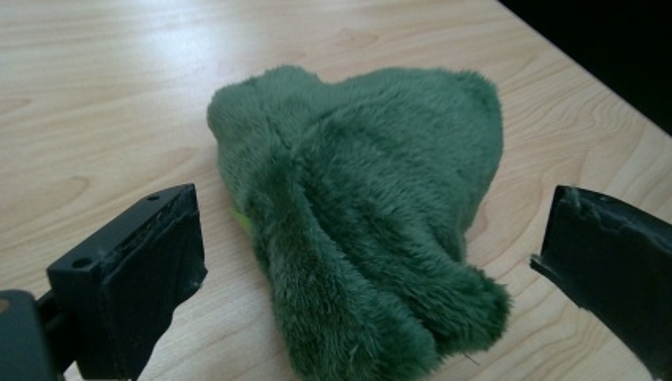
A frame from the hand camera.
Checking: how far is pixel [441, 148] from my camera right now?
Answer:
I'd say 111 mm.
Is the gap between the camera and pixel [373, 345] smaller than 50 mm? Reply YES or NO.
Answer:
NO
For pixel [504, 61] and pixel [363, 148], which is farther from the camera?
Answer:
Pixel [504, 61] sits farther back.
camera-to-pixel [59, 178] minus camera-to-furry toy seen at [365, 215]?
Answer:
66 mm farther.
